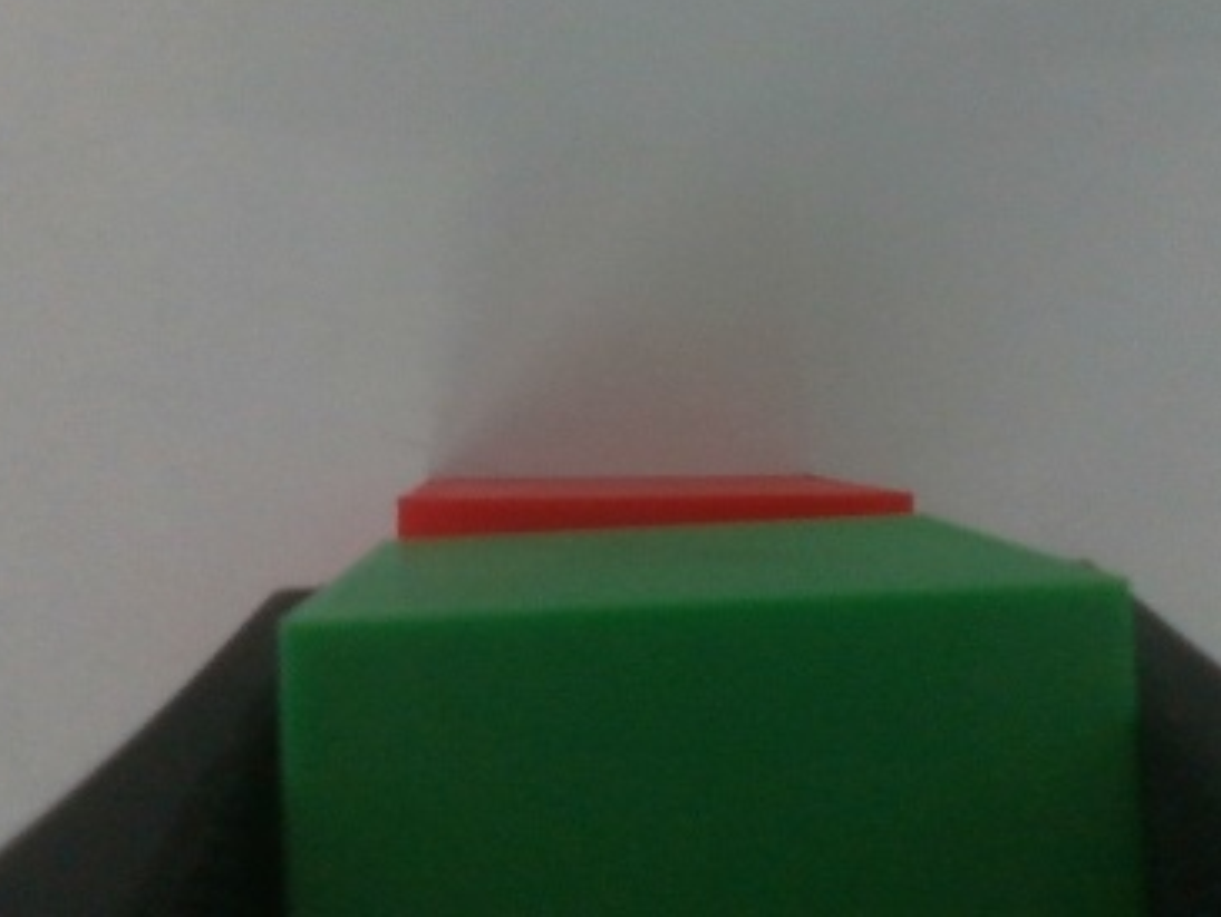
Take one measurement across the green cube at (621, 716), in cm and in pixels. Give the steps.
Physical size ~ 5.3 cm
Endpoints: (282, 716), (1132, 716)
Size in the image = 1132 - 282 = 850 px
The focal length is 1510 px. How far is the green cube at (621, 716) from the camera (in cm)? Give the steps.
Depth = focal length * physical size / size in the image = 1510 * 5.3 / 850 = 9.4 cm
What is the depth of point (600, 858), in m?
0.10
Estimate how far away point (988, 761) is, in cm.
10.1
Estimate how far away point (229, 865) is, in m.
0.09
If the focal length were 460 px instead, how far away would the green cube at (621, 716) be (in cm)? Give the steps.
Depth = focal length * physical size / size in the image = 460 * 5.3 / 850 = 2.9 cm
